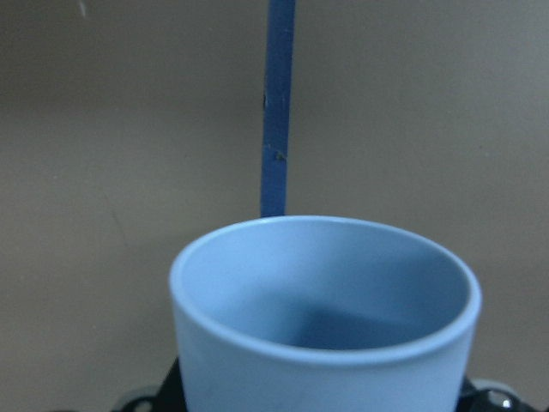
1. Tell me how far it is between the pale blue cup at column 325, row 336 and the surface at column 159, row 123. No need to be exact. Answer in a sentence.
A straight line from the pale blue cup at column 325, row 336 to the surface at column 159, row 123 would be 110 mm long.
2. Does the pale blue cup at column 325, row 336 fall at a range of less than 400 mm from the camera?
yes
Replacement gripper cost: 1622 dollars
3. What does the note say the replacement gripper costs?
The replacement gripper costs 1622 dollars.
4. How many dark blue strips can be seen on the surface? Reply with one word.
One
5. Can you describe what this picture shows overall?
A light blue, open-topped container is seen close up near the bottom of the view, with dark parts that look like a gripper on either side of it. Behind it is a plain grey-brown surface with a narrow dark blue strip running up it.
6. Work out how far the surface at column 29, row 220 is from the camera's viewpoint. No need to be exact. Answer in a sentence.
By my estimate, the surface at column 29, row 220 is 166 mm from the camera.
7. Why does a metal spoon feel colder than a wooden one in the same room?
Metal conducts heat away from your hand faster than wood does.
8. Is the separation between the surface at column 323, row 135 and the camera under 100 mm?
no
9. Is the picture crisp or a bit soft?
It is a bit soft, with fine detail slightly blurred.
